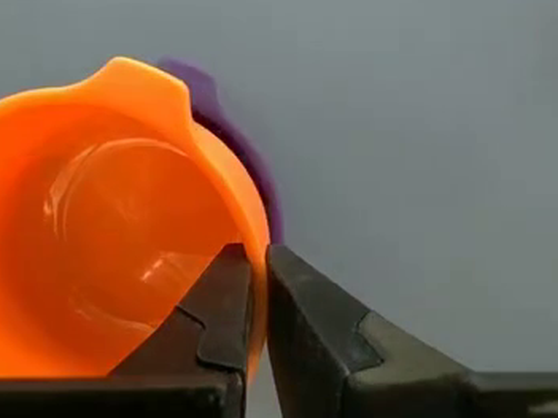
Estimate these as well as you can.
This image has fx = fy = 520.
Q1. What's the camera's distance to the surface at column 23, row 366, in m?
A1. 0.12 m, roughly.

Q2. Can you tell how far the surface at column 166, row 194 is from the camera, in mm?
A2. Roughly 131 mm from the viewpoint.

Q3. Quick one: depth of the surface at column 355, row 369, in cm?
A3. Roughly 6 cm from the viewpoint.

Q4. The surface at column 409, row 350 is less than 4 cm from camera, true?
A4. no

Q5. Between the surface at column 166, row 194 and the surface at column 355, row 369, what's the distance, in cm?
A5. ~8 cm

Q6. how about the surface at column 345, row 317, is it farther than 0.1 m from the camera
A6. no

